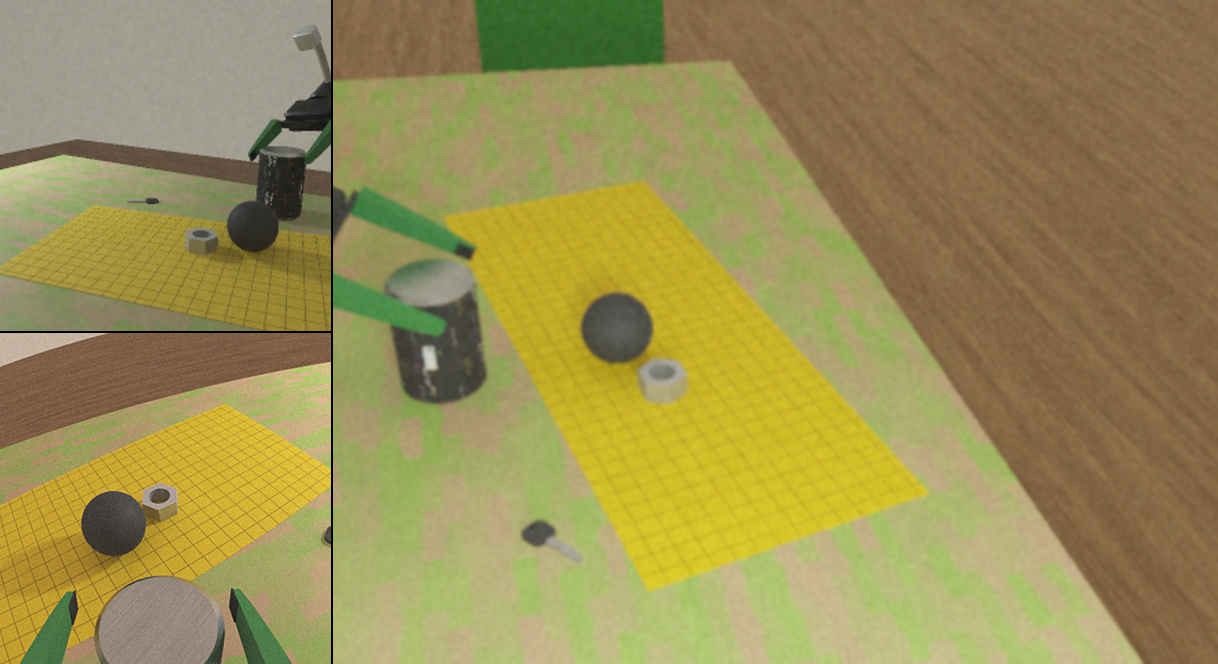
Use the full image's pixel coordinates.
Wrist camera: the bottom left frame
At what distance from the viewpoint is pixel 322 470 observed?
401 mm

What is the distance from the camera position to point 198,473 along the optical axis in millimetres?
424

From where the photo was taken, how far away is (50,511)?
1.328 feet

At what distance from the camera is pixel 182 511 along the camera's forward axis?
1.244ft

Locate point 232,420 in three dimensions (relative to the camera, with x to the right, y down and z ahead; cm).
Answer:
(10.6, -12.3, 50.5)

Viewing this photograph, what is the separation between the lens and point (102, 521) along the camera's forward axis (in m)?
0.30

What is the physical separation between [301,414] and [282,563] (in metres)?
0.30

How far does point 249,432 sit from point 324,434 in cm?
11.9

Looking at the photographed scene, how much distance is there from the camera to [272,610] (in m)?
0.28

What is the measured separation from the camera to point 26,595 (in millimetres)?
317

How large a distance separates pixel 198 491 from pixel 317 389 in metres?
0.36

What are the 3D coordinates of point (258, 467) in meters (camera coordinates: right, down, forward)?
(0.122, -0.041, 0.420)

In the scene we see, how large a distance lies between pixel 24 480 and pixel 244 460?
1.046ft

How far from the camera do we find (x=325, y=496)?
0.37 meters

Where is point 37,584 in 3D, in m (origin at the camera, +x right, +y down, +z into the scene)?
(-0.136, 0.092, 0.326)

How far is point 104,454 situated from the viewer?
481 millimetres
